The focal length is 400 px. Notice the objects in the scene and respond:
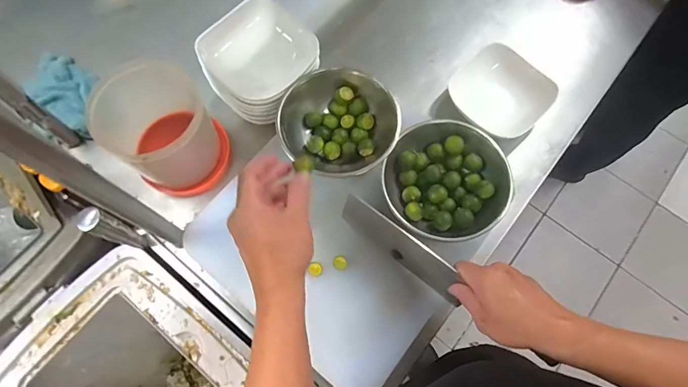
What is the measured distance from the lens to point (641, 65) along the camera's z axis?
109.5 centimetres

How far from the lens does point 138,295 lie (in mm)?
739

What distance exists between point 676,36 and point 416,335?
39.39 inches

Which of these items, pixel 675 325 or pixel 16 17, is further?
pixel 675 325

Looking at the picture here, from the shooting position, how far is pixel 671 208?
4.981 ft

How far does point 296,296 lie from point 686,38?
3.705 ft

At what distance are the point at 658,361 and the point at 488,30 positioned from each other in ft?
2.02

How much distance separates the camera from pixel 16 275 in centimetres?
75.0

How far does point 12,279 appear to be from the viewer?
743 millimetres

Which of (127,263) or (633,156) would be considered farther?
(633,156)

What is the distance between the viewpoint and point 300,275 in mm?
400

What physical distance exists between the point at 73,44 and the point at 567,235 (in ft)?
5.07

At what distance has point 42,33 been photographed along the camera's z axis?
0.72 meters

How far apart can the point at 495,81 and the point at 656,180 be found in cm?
129.9

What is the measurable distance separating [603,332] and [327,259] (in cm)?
32.7

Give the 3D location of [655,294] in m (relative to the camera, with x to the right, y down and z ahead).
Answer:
(1.097, 0.357, 1.423)

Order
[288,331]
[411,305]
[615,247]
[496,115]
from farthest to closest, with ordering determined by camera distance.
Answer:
[615,247]
[496,115]
[411,305]
[288,331]

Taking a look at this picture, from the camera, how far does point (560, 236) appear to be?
4.862 ft

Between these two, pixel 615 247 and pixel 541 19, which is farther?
pixel 615 247

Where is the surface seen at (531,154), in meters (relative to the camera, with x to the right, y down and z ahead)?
(0.303, -0.062, 0.651)

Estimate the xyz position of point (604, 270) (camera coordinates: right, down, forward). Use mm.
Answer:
(926, 272, 1436)

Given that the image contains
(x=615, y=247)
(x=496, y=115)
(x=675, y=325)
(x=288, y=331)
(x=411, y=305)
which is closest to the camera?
(x=288, y=331)

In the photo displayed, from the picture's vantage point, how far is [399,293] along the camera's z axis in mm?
563
